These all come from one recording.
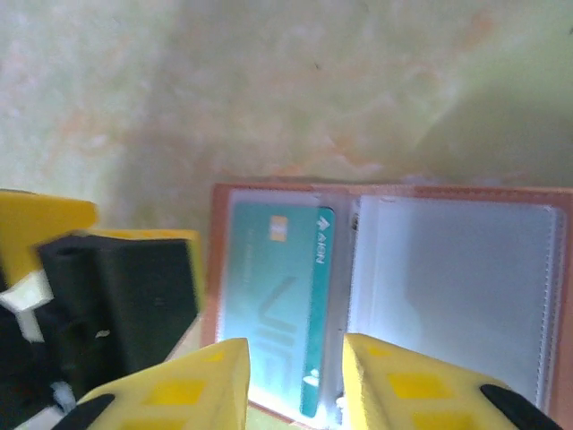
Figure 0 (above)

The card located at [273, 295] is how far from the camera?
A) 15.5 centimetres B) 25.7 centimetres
A) 15.5 centimetres
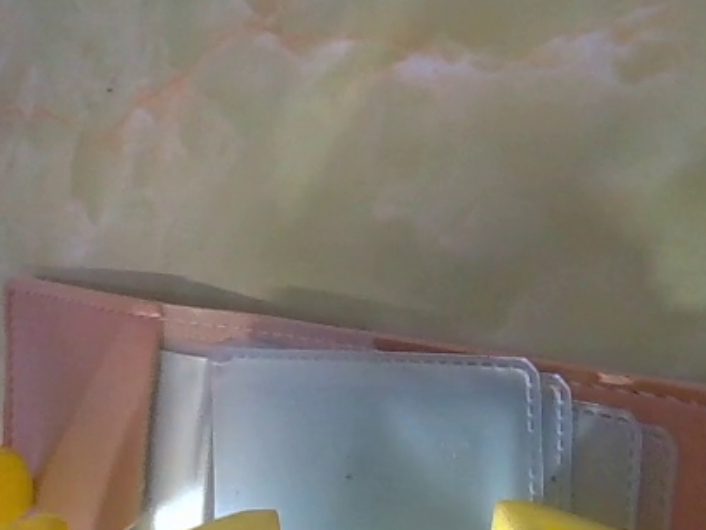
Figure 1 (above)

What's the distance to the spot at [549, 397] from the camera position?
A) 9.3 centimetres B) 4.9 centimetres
A) 9.3 centimetres
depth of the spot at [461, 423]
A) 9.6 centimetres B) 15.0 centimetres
A) 9.6 centimetres
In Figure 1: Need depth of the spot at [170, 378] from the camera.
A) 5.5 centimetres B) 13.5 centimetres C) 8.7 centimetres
B) 13.5 centimetres
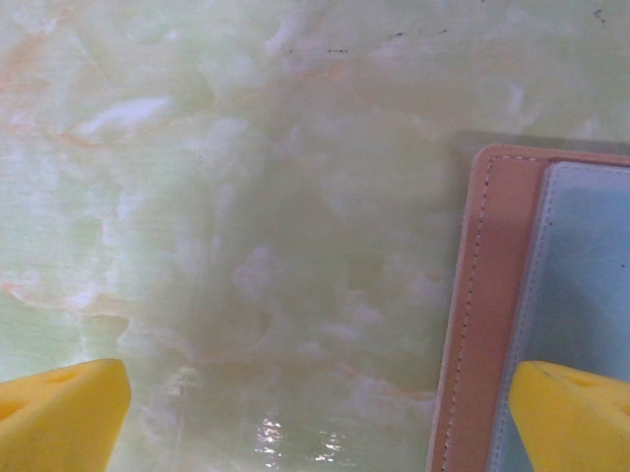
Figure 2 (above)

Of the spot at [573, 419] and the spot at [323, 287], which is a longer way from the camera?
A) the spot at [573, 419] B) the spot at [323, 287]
B) the spot at [323, 287]
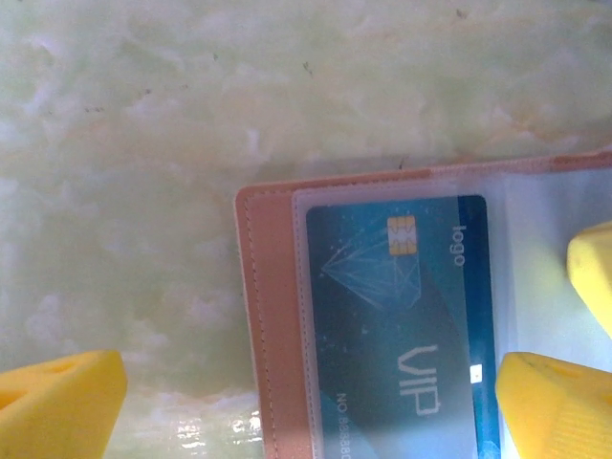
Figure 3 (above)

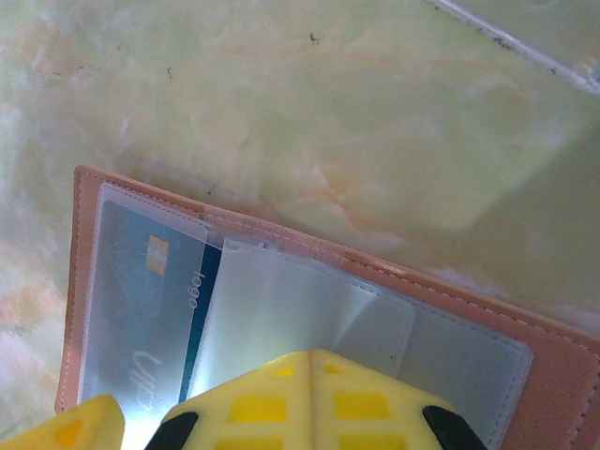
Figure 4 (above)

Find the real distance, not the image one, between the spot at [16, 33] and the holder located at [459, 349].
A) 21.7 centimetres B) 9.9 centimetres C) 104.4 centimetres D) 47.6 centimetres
A) 21.7 centimetres
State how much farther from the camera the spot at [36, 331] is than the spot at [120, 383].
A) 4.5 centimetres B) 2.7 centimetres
A) 4.5 centimetres
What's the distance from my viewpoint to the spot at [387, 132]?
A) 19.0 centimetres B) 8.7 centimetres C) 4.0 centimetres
B) 8.7 centimetres
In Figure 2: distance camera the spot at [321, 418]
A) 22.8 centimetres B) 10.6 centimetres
B) 10.6 centimetres
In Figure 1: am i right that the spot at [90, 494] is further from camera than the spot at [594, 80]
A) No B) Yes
B) Yes
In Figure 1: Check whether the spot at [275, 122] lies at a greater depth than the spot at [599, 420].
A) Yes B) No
A) Yes
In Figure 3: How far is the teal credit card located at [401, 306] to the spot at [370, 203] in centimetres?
3.2 centimetres
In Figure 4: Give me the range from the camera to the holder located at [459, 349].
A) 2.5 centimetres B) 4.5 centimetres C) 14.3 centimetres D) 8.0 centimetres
D) 8.0 centimetres
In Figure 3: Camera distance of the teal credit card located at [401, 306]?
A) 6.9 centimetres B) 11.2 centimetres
B) 11.2 centimetres
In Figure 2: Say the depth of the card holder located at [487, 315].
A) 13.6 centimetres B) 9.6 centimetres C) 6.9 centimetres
B) 9.6 centimetres
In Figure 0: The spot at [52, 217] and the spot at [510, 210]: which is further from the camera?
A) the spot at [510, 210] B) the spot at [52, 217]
B) the spot at [52, 217]
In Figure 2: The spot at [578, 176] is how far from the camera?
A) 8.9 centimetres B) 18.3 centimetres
A) 8.9 centimetres
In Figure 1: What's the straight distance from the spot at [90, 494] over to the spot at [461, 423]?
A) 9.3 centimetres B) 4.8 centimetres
A) 9.3 centimetres
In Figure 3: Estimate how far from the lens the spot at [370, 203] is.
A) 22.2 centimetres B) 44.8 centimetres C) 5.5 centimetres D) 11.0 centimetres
D) 11.0 centimetres
